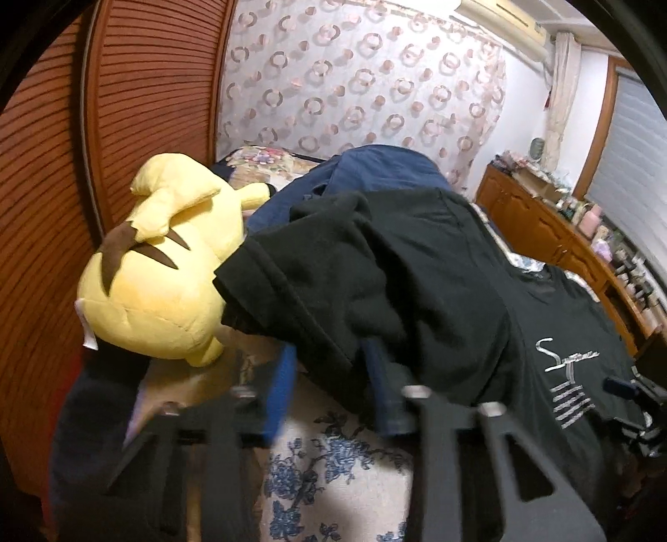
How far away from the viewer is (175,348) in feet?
0.927

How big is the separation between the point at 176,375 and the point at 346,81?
1991mm

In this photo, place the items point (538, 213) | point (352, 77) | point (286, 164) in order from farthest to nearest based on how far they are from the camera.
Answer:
point (352, 77) → point (538, 213) → point (286, 164)

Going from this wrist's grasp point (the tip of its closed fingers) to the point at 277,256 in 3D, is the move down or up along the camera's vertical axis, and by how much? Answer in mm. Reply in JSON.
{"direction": "up", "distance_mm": 43}

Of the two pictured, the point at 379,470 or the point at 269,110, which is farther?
the point at 269,110

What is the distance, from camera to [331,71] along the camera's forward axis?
4.668ft

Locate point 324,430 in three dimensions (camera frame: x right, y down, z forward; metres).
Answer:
(-0.004, 0.087, 0.127)

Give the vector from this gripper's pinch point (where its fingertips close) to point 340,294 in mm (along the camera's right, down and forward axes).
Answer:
(4, -27, -17)

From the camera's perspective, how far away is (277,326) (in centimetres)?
10.4

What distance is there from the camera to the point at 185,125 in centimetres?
66.9

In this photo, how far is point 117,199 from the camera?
0.438m

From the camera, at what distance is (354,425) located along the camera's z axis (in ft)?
0.433

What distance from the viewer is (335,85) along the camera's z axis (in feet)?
4.915

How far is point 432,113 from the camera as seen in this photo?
1607 mm

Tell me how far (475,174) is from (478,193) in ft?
0.644

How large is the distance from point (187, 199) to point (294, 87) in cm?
171.6

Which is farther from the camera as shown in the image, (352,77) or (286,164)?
(352,77)

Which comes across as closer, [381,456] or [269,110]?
[381,456]

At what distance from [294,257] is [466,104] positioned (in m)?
2.242

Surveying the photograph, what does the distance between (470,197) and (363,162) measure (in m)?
2.347

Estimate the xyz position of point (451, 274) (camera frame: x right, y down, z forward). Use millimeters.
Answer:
(71, -1, 140)

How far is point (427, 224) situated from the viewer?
0.178 meters

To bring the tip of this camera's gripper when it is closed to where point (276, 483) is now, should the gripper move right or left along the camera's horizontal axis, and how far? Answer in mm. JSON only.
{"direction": "left", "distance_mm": 28}

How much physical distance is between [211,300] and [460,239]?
0.317m

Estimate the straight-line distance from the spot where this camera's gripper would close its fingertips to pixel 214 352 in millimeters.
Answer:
314

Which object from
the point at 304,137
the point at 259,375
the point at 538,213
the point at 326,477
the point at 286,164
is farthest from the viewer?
the point at 304,137

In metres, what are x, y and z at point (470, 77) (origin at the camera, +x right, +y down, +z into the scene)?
(1.111, -1.584, 1.333)
